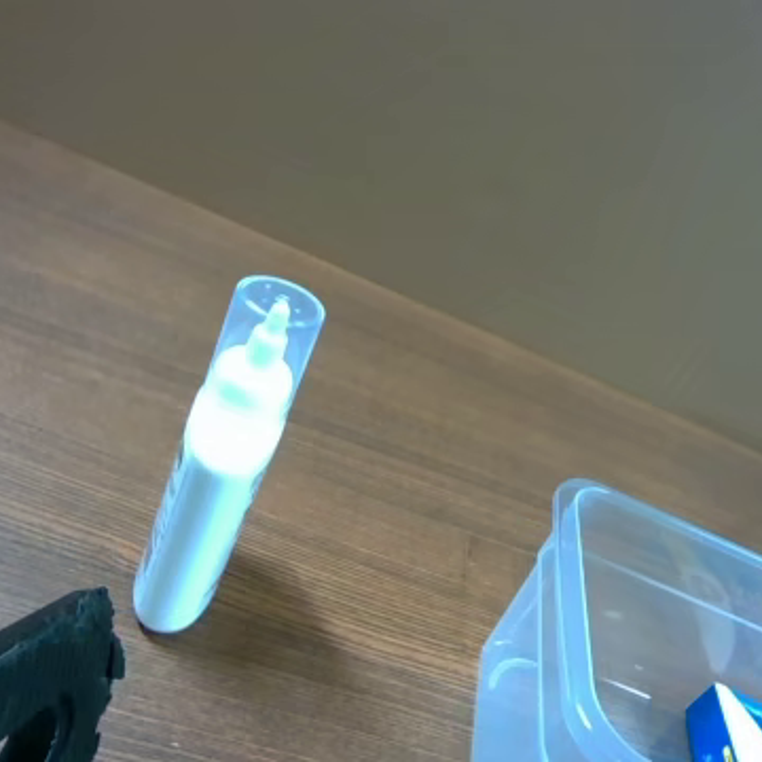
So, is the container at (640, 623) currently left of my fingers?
no
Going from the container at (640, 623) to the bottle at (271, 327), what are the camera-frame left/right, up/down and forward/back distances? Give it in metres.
0.144 to the left, 0.128 up and 0.092 back
